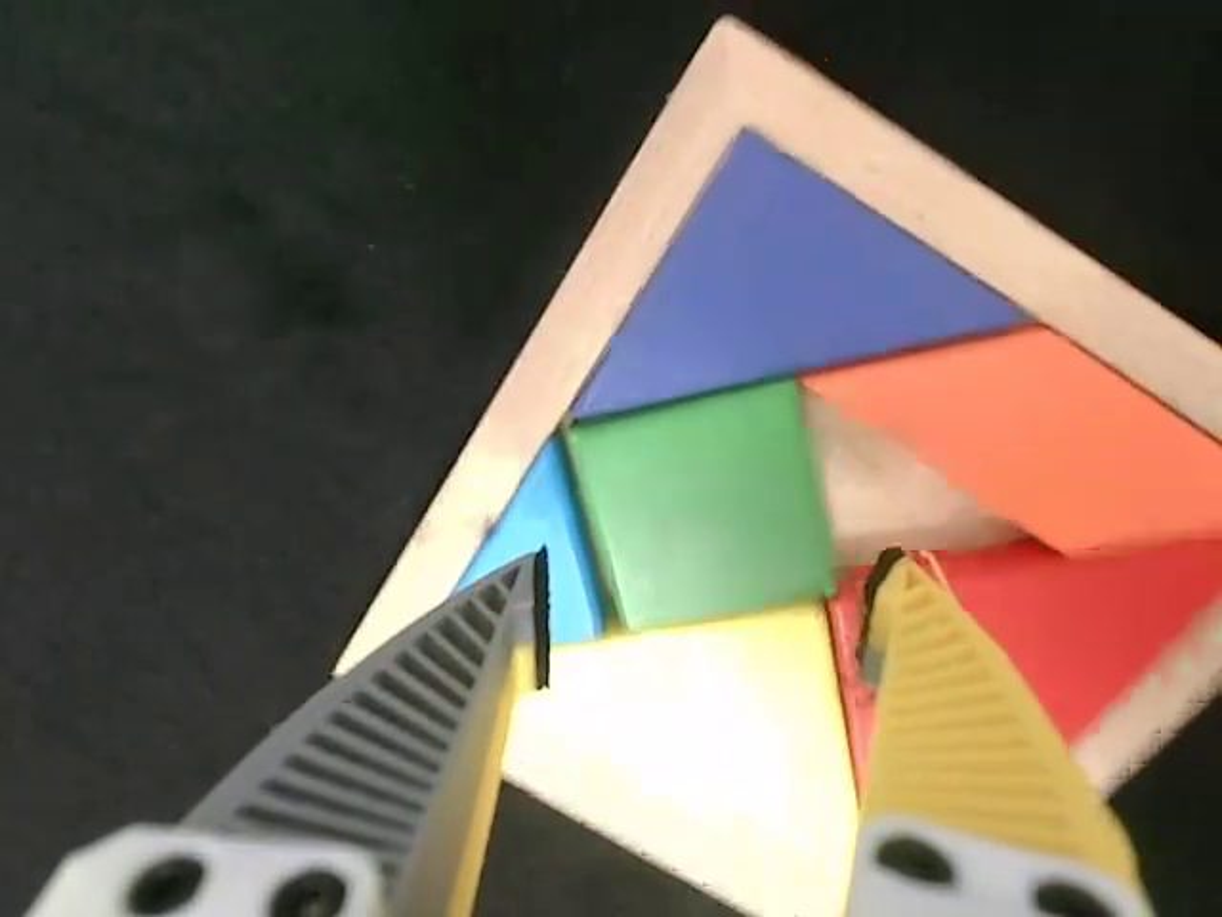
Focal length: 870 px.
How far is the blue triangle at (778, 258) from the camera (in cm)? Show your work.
True size ≈ 3.3 cm
Edge pixels: (753, 134), (802, 370)
Apparent size = √((802 - 753)² + (370 - 134)²) = 241 px
Depth = focal length · true size / apparent size = 870 · 3.3 / 241 = 11.9 cm
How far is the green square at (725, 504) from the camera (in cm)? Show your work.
True size ≈ 3.6 cm
Edge pixels: (590, 534), (820, 484)
Apparent size = √((820 - 590)² + (534 - 484)²) = 235 px
Depth = focal length · true size / apparent size = 870 · 3.6 / 235 = 13.3 cm
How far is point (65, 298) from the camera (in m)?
0.13
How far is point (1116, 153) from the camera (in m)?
0.11
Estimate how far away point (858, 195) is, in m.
0.12
